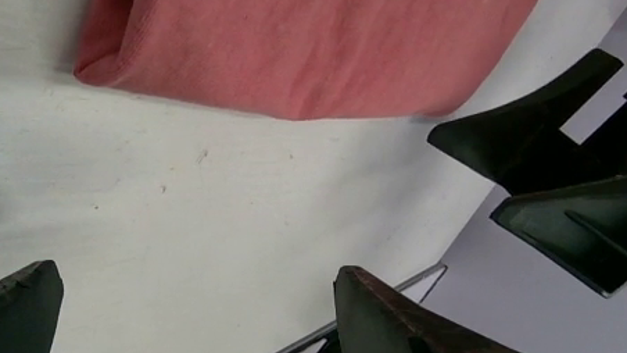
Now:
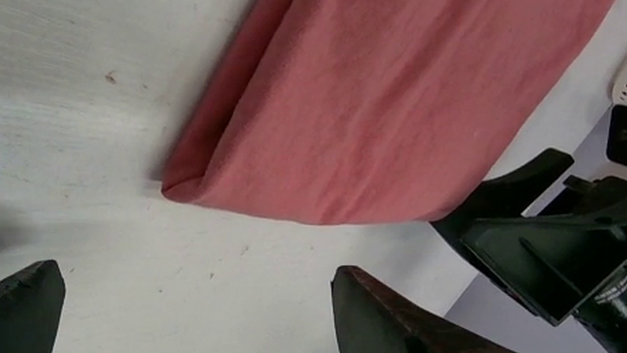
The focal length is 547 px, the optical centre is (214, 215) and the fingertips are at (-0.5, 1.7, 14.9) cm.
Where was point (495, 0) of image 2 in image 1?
out of view
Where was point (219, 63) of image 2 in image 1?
out of view
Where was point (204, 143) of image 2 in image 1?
[121, 0]
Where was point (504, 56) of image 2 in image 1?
out of view
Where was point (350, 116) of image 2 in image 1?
out of view
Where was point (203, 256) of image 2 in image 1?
[146, 163]
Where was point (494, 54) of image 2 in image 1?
out of view
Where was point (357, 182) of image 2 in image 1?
[340, 65]
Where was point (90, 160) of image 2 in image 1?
out of view
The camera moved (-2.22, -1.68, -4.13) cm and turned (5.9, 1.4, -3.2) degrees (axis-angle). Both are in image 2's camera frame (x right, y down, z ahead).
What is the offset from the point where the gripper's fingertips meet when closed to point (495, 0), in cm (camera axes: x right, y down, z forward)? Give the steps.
In image 1: out of view, so can't triangulate
Estimated depth ≈ 23.1 cm
Right of the camera ≈ 12.1 cm
Down from the camera ≈ -9.2 cm
From the fingertips = (right, down, depth) - fingertips = (12.1, -9.2, 23.1) - (-0.5, 1.7, 14.9) = (12.6, -10.9, 8.2) cm
Between the fingers? no
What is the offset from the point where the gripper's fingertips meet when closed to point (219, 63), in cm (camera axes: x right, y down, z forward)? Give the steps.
In image 1: out of view, so can't triangulate
Estimated depth ≈ 16.7 cm
Right of the camera = (x - centre x) * depth / focal length = (219 - 214) * 16.7 / 547 = 0.2 cm
Down from the camera = (y - centre y) * depth / focal length = (63 - 215) * 16.7 / 547 = -4.6 cm
From the fingertips = (right, down, depth) - fingertips = (0.2, -4.6, 16.7) - (-0.5, 1.7, 14.9) = (0.7, -6.3, 1.8) cm
Between the fingers? no
